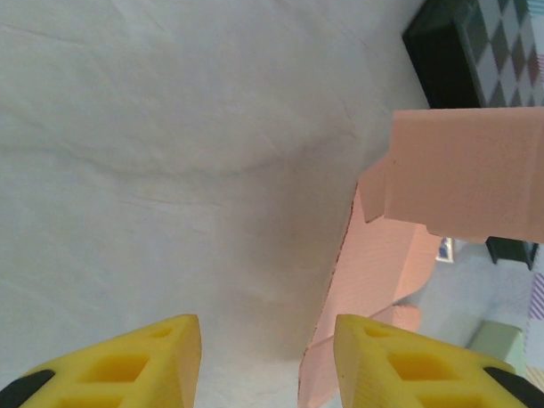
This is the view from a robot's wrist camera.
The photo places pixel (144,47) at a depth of 15.9 cm.
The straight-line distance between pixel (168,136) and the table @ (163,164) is 1.4 cm.
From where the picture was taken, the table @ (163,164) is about 16.9 cm away.
